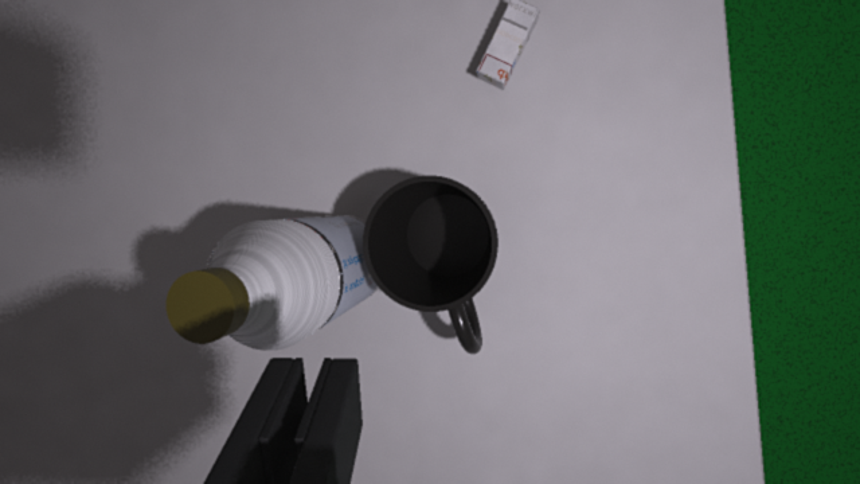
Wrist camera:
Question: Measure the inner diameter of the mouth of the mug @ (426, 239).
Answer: 71 mm

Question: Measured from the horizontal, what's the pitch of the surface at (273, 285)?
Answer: 61°

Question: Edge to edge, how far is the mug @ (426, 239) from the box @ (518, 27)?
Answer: 75 mm

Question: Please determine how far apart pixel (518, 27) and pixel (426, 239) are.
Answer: 157 mm

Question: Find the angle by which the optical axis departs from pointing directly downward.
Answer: 10°

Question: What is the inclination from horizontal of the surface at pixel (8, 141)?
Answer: 0°

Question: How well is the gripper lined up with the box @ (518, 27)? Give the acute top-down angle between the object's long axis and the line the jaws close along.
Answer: 63°

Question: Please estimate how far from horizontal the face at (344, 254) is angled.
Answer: 90°

